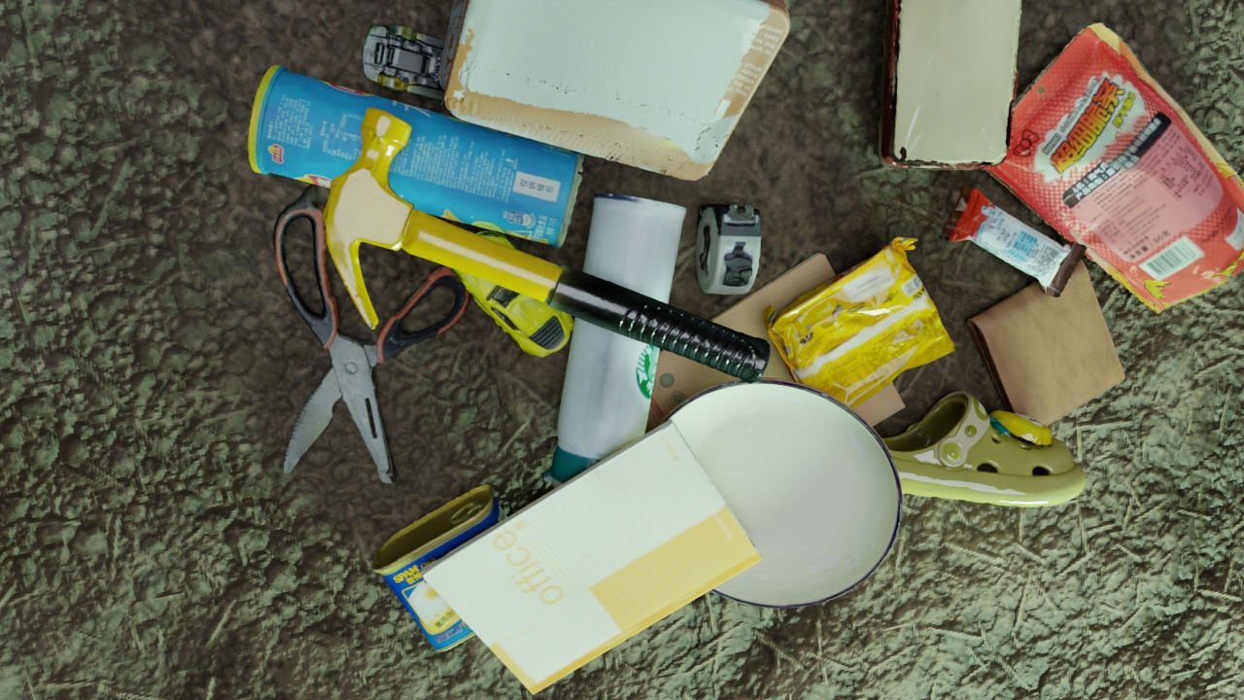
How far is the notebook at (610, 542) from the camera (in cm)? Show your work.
Opposite edges: (475, 635), (718, 490)
Real span across the view ≈ 20.4 cm
Span in the image = sqrt((718 - 475)^2 + (635 - 490)^2) = 283 px
Focal length ≈ 890 px
Depth = focal length * real span / span in the image = 890 * 20.4 / 283 = 64.2 cm
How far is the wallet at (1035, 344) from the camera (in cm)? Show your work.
Opposite edges: (1023, 288), (1078, 407)
Real span across the view ≈ 10.6 cm
Span in the image = sqrt((1078 - 1023)^2 + (407 - 288)^2) = 131 px
Depth = focal length * real span / span in the image = 890 * 10.6 / 131 = 72.0 cm
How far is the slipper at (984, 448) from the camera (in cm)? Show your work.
Opposite edges: (884, 441), (1079, 464)
Real span across the view ≈ 15.2 cm
Span in the image = sqrt((1079 - 884)^2 + (464 - 441)^2) = 196 px
Depth = focal length * real span / span in the image = 890 * 15.2 / 196 = 69.0 cm
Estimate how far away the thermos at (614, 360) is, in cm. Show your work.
Opposite edges: (625, 194), (577, 474)
Real span across the view ≈ 20.5 cm
Span in the image = sqrt((625 - 577)^2 + (474 - 194)^2) = 284 px
Depth = focal length * real span / span in the image = 890 * 20.5 / 284 = 64.2 cm
